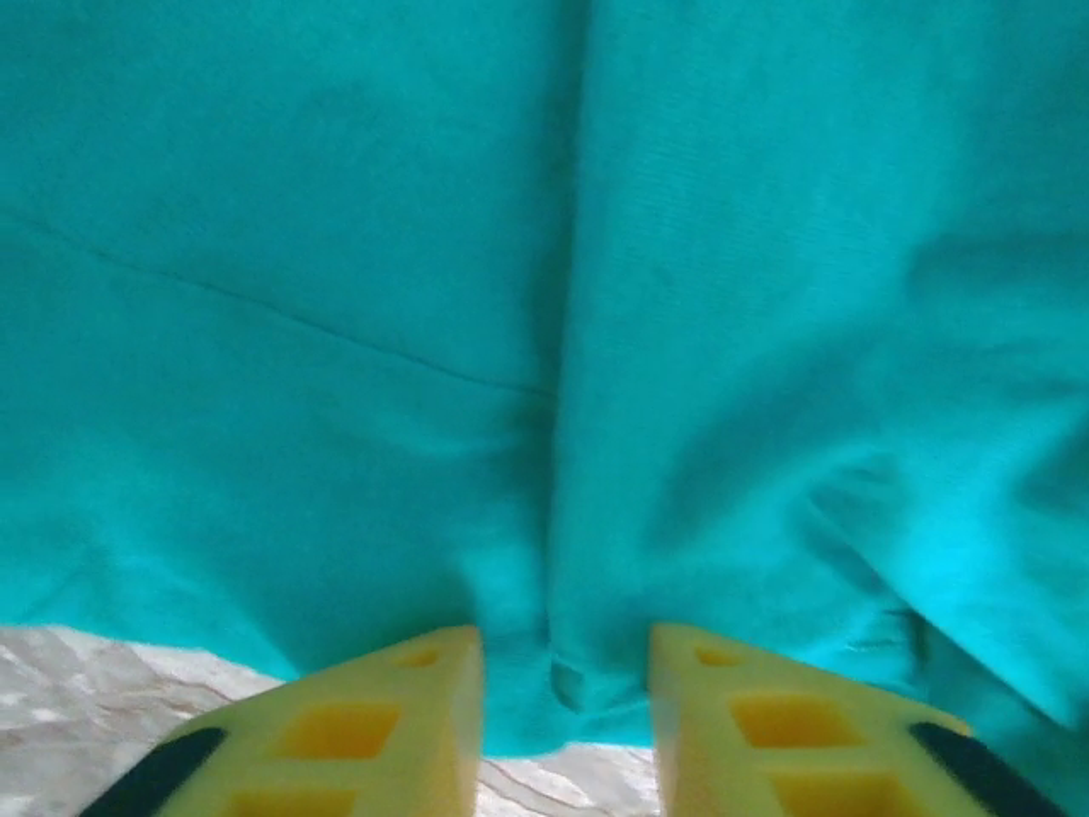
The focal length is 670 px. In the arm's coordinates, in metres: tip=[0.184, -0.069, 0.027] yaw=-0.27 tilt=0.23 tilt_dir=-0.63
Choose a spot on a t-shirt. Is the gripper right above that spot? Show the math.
T-shirt: at (562, 426)
Where the gripper would land: (558, 645)
Offset right in the picture ≈ 0.001 m
Offset up in the picture ≈ 0.035 m
Picture right, in the arm's axes = (cos(yaw), sin(yaw)) = (cos(-0.27), sin(-0.27)) = (0.964, -0.267)
Picture up, in the arm's axes = (-sin(yaw), cos(yaw)) = (0.267, 0.964)
Move = offset right · picture right + offset up · picture up = 0.001 · (0.964, -0.267) + 0.035 · (0.267, 0.964) = (0.010, 0.033) m
Target = tip + move = (0.184, -0.069) + (0.010, 0.033) = (0.194, -0.036) m
Distance to move = √(0.010² + 0.033²) = 0.034 m
Lined up (within 0.02 m)? 0.034 ≥ 0.02, so no
